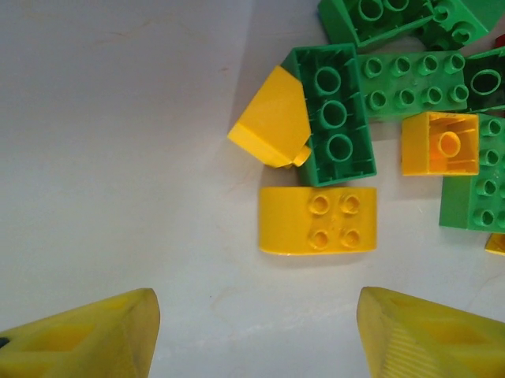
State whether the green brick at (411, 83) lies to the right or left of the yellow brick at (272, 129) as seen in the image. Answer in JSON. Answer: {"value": "right"}
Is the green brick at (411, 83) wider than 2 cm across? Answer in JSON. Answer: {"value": true}
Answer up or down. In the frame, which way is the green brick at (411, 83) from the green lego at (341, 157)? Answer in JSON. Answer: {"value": "up"}
